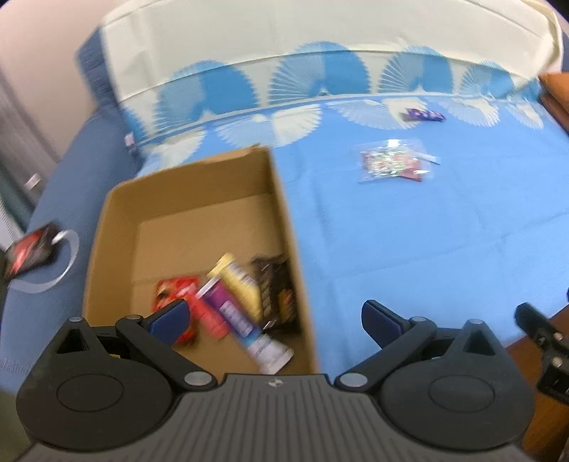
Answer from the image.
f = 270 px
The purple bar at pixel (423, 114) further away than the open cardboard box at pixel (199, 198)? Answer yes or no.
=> yes
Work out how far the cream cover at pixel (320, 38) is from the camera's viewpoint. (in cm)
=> That's 50.9 cm.
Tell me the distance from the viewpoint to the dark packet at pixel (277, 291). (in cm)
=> Roughly 34.8 cm from the viewpoint.
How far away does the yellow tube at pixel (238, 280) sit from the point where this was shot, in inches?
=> 14.4 in or so.
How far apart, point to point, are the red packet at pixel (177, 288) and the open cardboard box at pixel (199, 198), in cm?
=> Looks like 16.3 cm.
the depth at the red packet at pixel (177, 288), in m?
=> Depth: 0.387 m.
